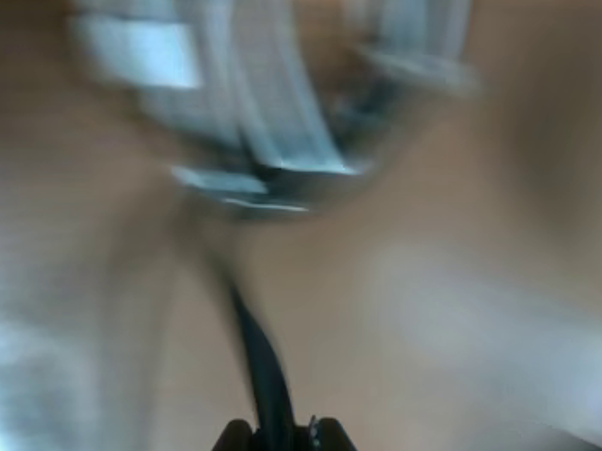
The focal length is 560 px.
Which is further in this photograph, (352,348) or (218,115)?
(352,348)

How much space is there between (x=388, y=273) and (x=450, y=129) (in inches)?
2.80

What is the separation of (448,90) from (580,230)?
199 mm

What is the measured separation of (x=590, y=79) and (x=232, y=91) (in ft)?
0.847

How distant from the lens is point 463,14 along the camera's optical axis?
0.244 metres

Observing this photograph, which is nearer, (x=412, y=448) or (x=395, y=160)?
(x=395, y=160)

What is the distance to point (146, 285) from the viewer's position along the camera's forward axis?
0.171 meters

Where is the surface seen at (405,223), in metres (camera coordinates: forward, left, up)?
(0.252, -0.047, 0.000)

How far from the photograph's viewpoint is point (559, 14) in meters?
0.298

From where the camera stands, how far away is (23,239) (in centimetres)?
14.3

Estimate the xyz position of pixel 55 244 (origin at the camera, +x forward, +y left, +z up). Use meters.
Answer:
(0.149, 0.067, -0.005)

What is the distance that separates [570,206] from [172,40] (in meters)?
0.298

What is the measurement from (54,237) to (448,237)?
0.624 ft

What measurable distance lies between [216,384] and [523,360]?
25.9 cm

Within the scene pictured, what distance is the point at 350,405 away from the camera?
25.7 centimetres

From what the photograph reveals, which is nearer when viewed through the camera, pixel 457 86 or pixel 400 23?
pixel 400 23

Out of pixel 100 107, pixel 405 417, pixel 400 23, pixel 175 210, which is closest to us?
pixel 100 107

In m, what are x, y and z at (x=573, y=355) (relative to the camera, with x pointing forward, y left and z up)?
(0.443, -0.217, -0.104)

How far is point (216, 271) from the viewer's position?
188 mm

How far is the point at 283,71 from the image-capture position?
0.187 m

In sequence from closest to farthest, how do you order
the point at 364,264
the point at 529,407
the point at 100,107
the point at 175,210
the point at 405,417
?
1. the point at 100,107
2. the point at 175,210
3. the point at 364,264
4. the point at 405,417
5. the point at 529,407

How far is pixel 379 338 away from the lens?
26.0 cm

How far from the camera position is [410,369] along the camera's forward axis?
0.284 metres
